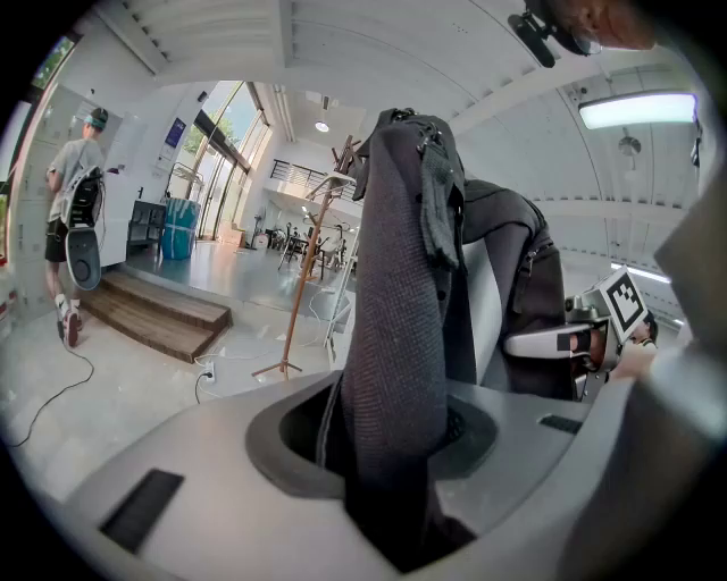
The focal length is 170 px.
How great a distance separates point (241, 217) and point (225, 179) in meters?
1.382

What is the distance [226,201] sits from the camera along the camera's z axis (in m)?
4.041

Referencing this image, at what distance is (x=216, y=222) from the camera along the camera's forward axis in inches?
155.02

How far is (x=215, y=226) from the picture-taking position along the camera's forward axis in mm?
3926

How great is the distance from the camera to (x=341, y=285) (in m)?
1.689

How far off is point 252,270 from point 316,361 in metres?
2.230

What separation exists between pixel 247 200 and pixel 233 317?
5.303m

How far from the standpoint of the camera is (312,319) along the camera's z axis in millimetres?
1750

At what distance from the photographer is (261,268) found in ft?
10.064

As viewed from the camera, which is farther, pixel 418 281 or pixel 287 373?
pixel 287 373

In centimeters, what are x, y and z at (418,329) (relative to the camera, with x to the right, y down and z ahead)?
(2.1, 1.7, 6.7)

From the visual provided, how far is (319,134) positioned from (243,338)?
24.814ft

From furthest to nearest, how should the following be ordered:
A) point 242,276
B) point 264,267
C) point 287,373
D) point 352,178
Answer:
point 264,267
point 242,276
point 287,373
point 352,178

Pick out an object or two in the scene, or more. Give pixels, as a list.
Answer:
- wooden coat rack [303, 284]
- low wooden platform [153, 318]

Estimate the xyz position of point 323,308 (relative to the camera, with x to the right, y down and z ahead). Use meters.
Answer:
(-0.553, 0.243, 2.107)

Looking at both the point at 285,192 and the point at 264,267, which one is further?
the point at 285,192

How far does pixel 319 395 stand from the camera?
0.075 meters

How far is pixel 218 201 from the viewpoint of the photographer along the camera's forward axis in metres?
3.707
